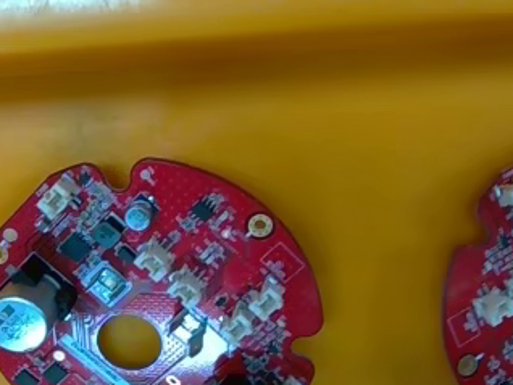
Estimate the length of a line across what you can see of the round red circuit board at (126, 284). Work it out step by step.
Actual size ≈ 7.2 cm
Opposite edges: (34, 192), (221, 379)
Size in the image = √((221 − 34)² + (379 − 192)²) = 264 px
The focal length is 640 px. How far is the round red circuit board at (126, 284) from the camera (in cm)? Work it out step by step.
Depth = focal length × actual size / size in the image = 640 × 7.2 / 264 = 17.5 cm
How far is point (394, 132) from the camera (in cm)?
17.3
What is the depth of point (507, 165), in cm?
17.8
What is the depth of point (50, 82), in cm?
16.2
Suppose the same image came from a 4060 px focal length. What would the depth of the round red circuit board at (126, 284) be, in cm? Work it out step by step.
Depth = focal length × actual size / size in the image = 4060 × 7.2 / 264 = 110.7 cm
